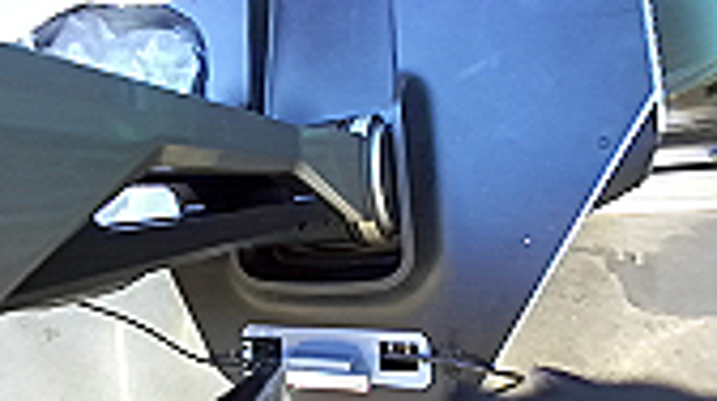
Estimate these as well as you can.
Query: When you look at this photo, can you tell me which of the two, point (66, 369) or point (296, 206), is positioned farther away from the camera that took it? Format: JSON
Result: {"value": "point (66, 369)"}
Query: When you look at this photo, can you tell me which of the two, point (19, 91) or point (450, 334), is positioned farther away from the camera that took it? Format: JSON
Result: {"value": "point (450, 334)"}
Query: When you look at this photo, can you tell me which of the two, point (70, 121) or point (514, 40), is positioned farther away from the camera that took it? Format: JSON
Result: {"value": "point (514, 40)"}
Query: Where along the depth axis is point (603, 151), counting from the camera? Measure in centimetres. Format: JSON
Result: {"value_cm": 33.4}
